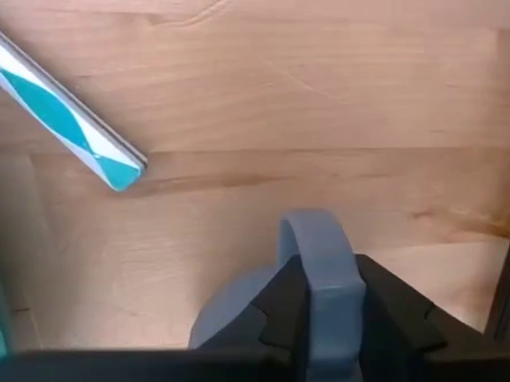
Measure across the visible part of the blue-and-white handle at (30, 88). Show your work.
Real size ≈ 1.2 cm
Edges: (20, 102), (46, 71)
Apparent size = √((46 − 20)² + (102 − 71)²) = 40 px
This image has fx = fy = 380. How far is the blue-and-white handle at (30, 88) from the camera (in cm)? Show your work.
Distance from the camera = focal length × real size / apparent size = 380 × 1.2 / 40 = 11.4 cm
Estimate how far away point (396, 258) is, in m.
0.17
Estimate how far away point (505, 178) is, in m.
0.16
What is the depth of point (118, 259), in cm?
15.1
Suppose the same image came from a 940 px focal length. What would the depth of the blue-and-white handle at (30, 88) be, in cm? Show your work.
Distance from the camera = focal length × real size / apparent size = 940 × 1.2 / 40 = 28.2 cm
